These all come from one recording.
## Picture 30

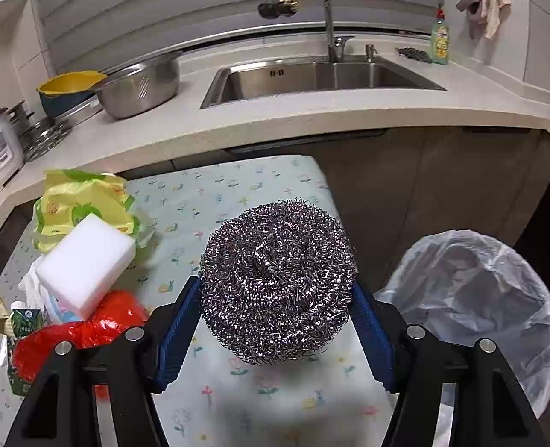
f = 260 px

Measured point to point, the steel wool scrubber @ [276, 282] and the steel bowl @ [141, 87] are 0.608 m apart.
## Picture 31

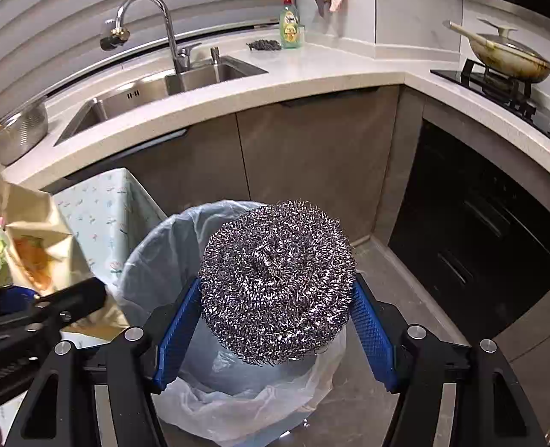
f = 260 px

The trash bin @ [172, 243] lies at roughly 0.323 m from the camera.
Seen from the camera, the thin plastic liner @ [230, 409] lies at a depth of 0.169 m.
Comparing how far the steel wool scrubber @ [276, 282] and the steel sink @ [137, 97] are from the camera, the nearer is the steel wool scrubber.
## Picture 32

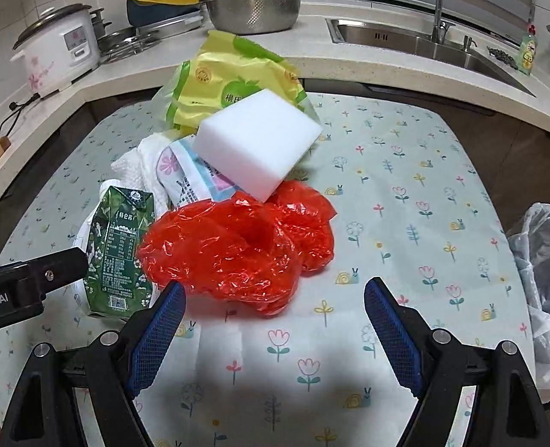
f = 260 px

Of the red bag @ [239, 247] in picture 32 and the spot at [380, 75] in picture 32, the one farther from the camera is the spot at [380, 75] in picture 32.
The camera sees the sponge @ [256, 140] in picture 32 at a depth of 0.178 m.
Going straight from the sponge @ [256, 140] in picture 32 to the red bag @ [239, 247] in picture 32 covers 0.078 m.
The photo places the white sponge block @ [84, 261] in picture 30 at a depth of 0.205 m.
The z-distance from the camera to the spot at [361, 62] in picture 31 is 0.652 m.
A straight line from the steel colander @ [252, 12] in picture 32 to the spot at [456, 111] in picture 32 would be 0.484 m long.
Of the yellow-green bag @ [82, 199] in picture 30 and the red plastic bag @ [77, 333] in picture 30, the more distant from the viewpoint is the yellow-green bag.
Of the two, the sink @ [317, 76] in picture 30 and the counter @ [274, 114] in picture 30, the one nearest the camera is the counter.
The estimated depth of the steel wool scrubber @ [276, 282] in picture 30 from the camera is 0.106 m.
